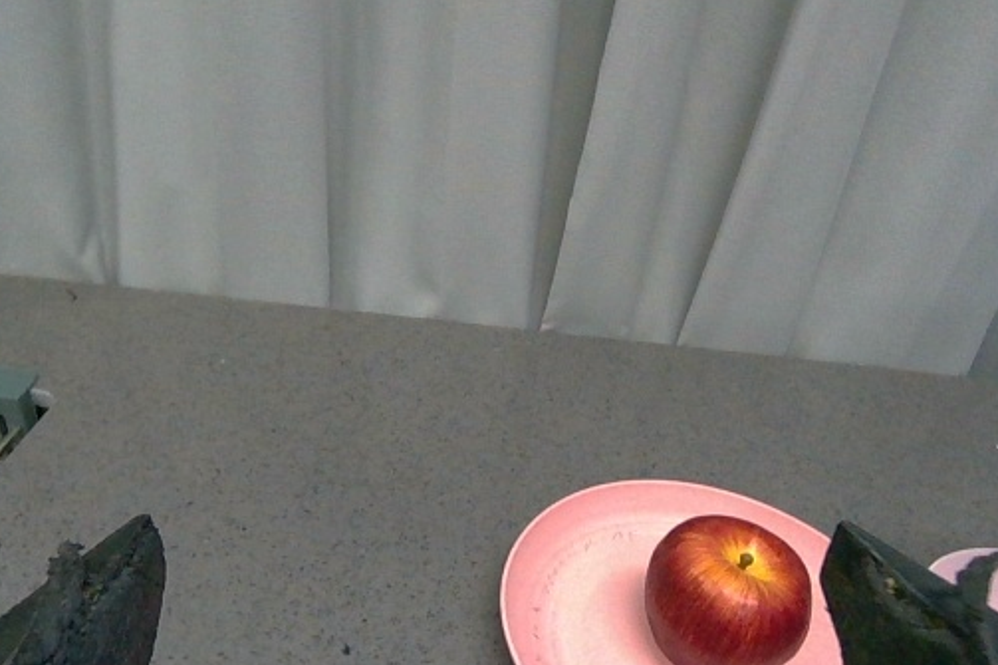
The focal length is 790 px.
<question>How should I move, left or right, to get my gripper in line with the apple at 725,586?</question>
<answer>right</answer>
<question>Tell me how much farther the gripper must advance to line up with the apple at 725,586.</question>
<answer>20.6 centimeters</answer>
